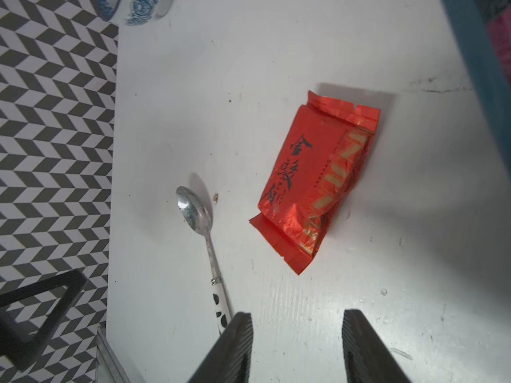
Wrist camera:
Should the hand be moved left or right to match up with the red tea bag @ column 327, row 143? right
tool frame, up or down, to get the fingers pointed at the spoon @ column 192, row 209 down
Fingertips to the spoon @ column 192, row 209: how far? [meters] 0.173
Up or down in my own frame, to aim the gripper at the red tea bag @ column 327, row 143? up
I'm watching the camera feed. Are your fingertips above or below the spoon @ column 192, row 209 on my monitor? below
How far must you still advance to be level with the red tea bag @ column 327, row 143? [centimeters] 6.1
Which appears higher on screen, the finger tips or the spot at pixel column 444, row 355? the finger tips
